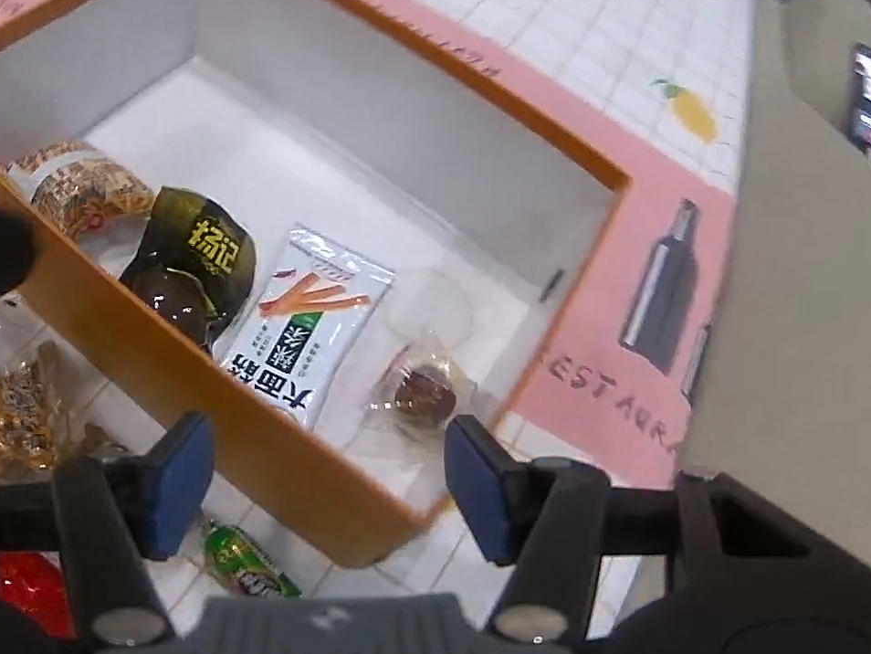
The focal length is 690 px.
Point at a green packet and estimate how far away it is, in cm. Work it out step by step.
Location: (193, 271)
Edges: (145, 228), (246, 302)
Size in pixels = √((246 − 145)² + (302 − 228)²) = 125 px
Physical size ≈ 6.4 cm
Distance from the camera = focal length × physical size ÷ size in pixels = 690 × 6.4 ÷ 125 = 35.3 cm
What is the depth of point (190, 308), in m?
0.326
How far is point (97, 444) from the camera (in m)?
0.294
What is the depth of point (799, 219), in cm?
52.8
